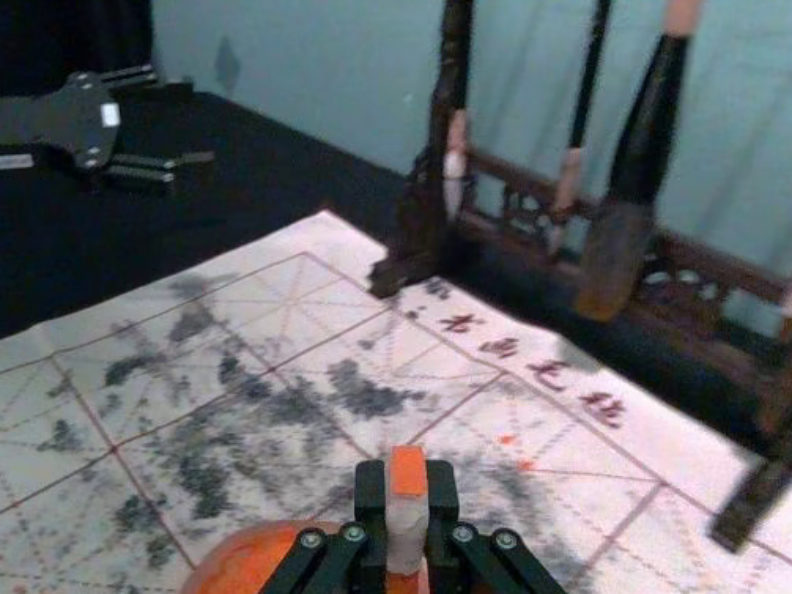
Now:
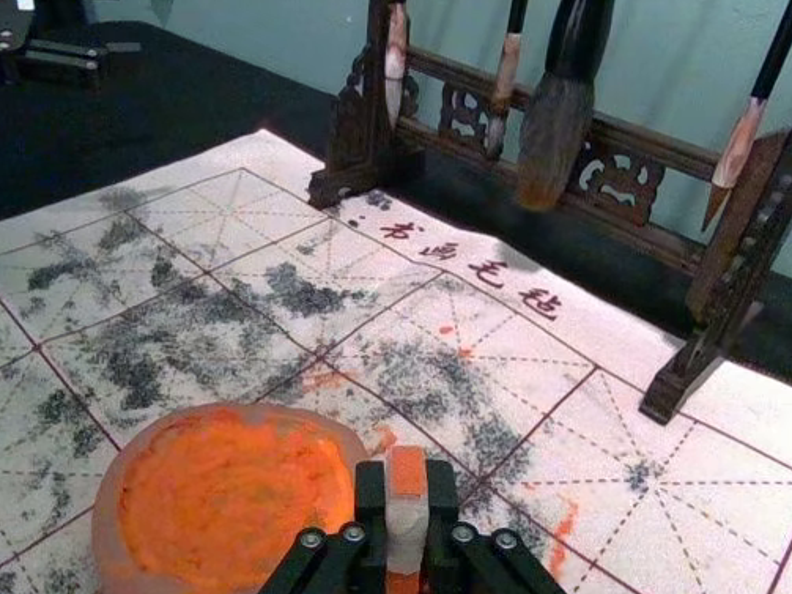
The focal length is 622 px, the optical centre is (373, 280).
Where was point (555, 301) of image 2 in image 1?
[617, 407]
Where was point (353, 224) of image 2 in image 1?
[413, 316]
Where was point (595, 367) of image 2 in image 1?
[661, 484]
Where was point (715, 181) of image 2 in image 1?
[787, 310]
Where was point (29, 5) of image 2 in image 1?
[113, 120]
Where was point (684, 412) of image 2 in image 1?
[756, 539]
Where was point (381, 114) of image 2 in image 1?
[441, 210]
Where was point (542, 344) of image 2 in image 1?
[605, 456]
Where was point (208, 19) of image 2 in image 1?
[271, 94]
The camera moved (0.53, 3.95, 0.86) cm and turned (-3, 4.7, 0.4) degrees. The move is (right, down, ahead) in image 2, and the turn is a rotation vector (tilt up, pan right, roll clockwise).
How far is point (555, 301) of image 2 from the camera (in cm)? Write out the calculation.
Match in image 1: (617, 407)
Lens distortion: small
Without the rotation = (617, 407) rotated by (3, -4.7, -0.4) degrees = (559, 369)
Parallax in y = 369 - 301 = 68 px
Pixels from centre = 369 - 280 = 89 px
Depth = (focal length * move down - pixels from centre * move ahead) / parallax = (622 * 3.95 - 89 * 0.86) / 68 = (2456.9 - 76.54) / 68 = 2380.36 / 68 = 35.0 cm
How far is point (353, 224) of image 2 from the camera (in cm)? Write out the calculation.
Match in image 1: (413, 316)
Lens distortion: small
Without the rotation = (413, 316) rotated by (3, -4.7, -0.4) degrees = (362, 283)
Parallax in y = 283 - 224 = 59 px
Pixels from centre = 283 - 280 = 3 px
Depth = (focal length * move down - pixels from centre * move ahead) / parallax = (622 * 3.95 - 3 * 0.86) / 59 = (2456.9 - 2.58) / 59 = 2454.32 / 59 = 41.6 cm
